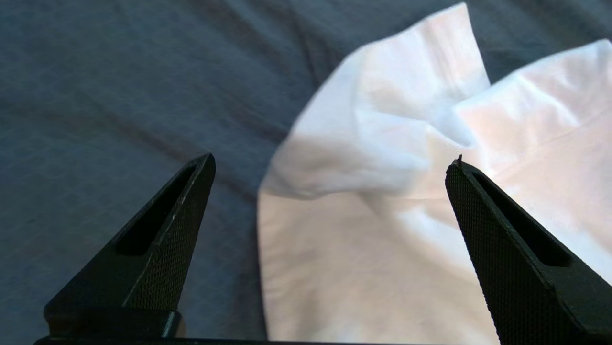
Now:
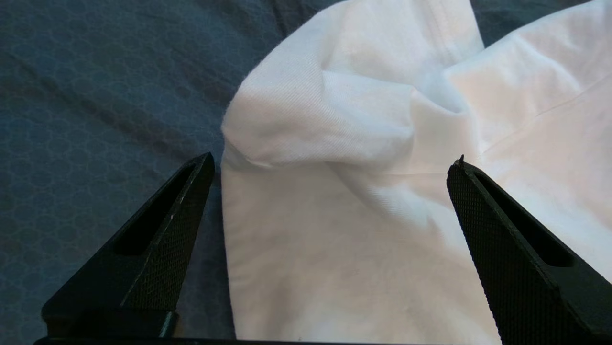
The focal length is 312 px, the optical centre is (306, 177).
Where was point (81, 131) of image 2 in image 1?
[138, 157]
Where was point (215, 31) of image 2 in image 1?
[252, 70]
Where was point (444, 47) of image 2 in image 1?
[454, 85]
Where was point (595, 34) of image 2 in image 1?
[590, 75]
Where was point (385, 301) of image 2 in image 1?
[402, 314]
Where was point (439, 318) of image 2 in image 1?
[450, 331]
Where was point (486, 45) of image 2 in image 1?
[491, 83]
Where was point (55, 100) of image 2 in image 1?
[117, 131]
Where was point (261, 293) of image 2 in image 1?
[293, 304]
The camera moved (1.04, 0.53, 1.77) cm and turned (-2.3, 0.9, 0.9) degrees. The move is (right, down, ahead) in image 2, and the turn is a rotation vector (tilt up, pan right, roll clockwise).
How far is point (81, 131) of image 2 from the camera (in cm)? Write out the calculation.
Match in image 1: (138, 157)
Lens distortion: small
Corrected for the turn = (138, 157) rotated by (2.3, -0.9, -0.9) degrees = (131, 147)
Disparity in x = 131 - 81 = 50 px
Pixels from centre = 131 - 306 = -175 px
Depth = (focal length * move right - pixels from centre * move ahead) / disparity = (312 * 1.04 - (-175) * 1.77) / 50 = (324.48 - (-309.75)) / 50 = 634.23 / 50 = 12.7 cm
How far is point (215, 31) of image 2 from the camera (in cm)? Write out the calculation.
Match in image 1: (252, 70)
Lens distortion: small
Corrected for the turn = (252, 70) rotated by (2.3, -0.9, -0.9) degrees = (244, 56)
Disparity in x = 244 - 215 = 29 px
Pixels from centre = 244 - 306 = -62 px
Depth = (focal length * move right - pixels from centre * move ahead) / disparity = (312 * 1.04 - (-62) * 1.77) / 29 = (324.48 - (-109.74)) / 29 = 434.22 / 29 = 15.0 cm
